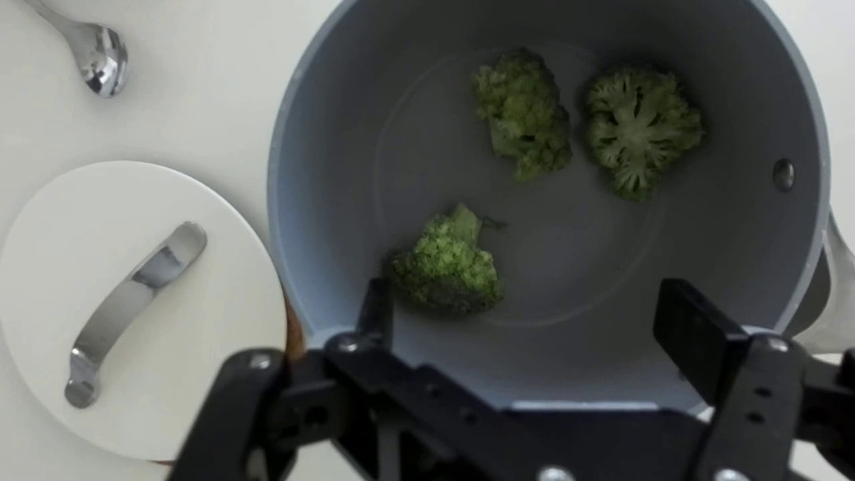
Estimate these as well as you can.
Question: is the broccoli floret at (524, 114) thinner than 6 cm across
Answer: Yes.

Question: how far the broccoli floret at (524, 114) from the white lid at (102, 214)
In cm, please.
Answer: 26.9

Question: Is the broccoli floret at (524, 114) farther from the camera than the white lid, or is it the other way around?
Answer: white lid

